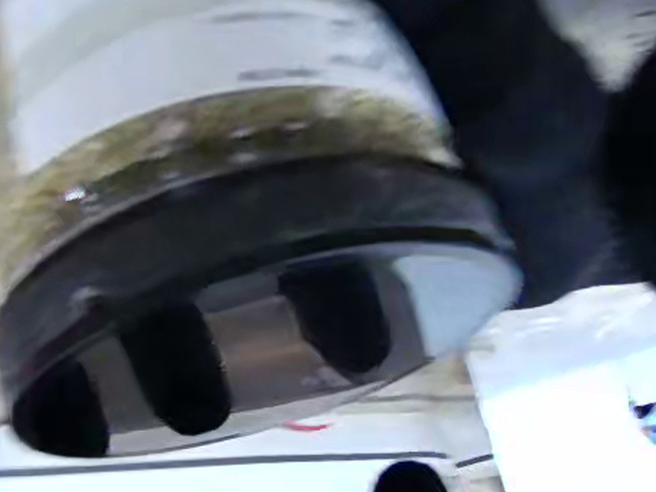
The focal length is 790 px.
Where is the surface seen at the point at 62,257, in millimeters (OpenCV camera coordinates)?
(-35, 1, 100)

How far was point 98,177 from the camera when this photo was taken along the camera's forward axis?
0.102 metres

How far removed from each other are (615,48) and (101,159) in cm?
20.1

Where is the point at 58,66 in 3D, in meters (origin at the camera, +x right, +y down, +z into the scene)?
(-0.039, -0.026, 0.110)

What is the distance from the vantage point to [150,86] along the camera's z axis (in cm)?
10.5

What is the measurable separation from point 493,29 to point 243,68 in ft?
0.150

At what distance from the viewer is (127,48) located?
10.8 cm

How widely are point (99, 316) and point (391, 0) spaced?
6.6 centimetres

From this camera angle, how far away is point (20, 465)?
0.617 metres

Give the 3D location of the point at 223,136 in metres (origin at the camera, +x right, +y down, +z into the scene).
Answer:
(-0.014, -0.014, 0.102)

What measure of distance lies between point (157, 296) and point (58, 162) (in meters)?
0.025

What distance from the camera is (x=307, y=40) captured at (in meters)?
0.110

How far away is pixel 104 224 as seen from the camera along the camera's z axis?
3.92 inches

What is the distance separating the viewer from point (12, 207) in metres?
0.107

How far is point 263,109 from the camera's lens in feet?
0.341

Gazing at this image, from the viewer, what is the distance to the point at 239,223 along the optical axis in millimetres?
98

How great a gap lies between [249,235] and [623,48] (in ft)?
0.657
